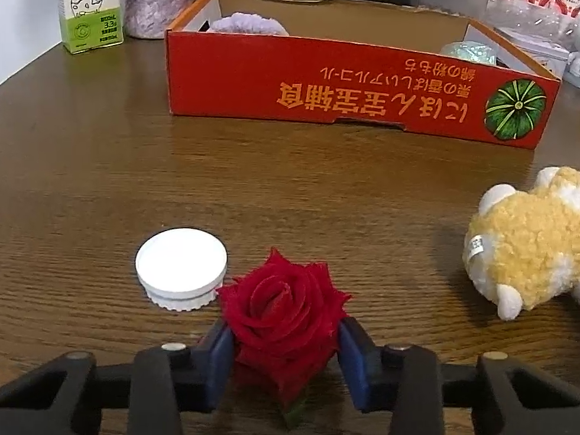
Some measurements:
The true width of the white round lid at (179, 263) is 4.0 cm.
A straight line from the red cardboard box at (360, 61) to the white round lid at (179, 263) would be 20.4 cm long.
Between the red cardboard box and the white round lid at (179, 263), the object deeper in the scene is the red cardboard box.
